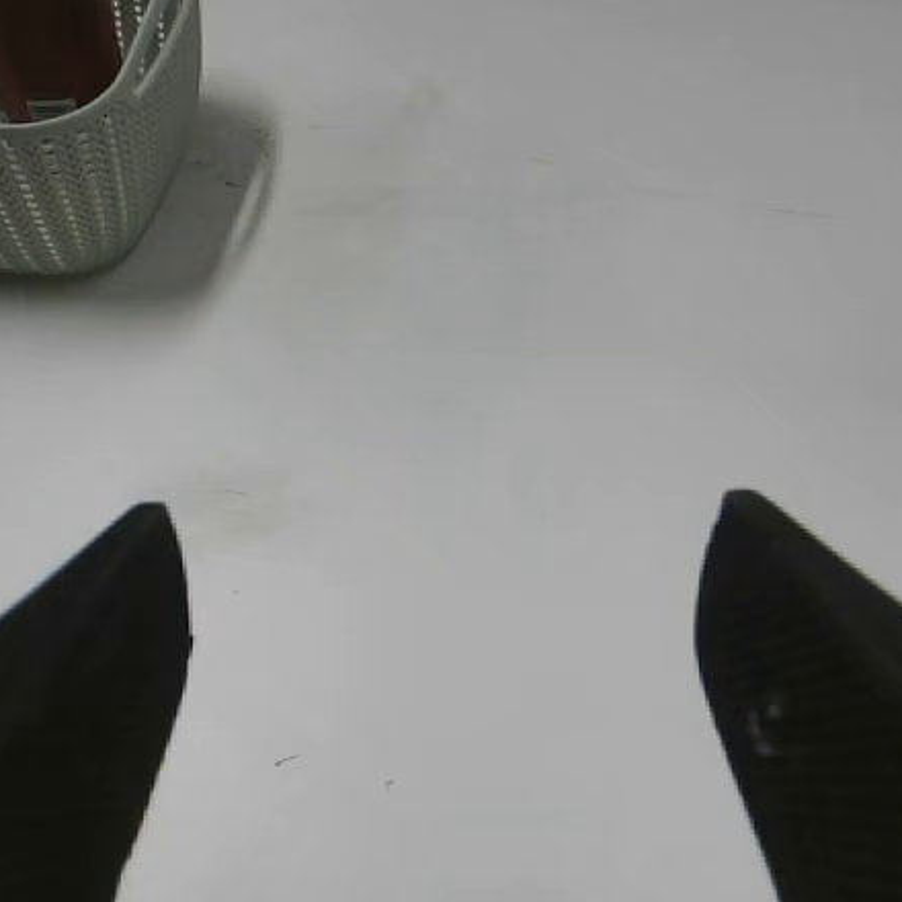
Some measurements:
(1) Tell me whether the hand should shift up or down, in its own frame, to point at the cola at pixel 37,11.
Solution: Move up.
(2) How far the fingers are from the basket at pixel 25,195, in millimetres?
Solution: 290mm from the fingertips.
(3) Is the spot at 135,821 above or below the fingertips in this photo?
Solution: The spot at 135,821 appears below the fingertips in the photo.
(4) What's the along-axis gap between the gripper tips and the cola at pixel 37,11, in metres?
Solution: 0.281m from the fingertips.
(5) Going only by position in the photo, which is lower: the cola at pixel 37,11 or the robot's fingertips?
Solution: The robot's fingertips are lower in the photo.
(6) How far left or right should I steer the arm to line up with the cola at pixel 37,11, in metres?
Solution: About 0.139m to the left, I think.
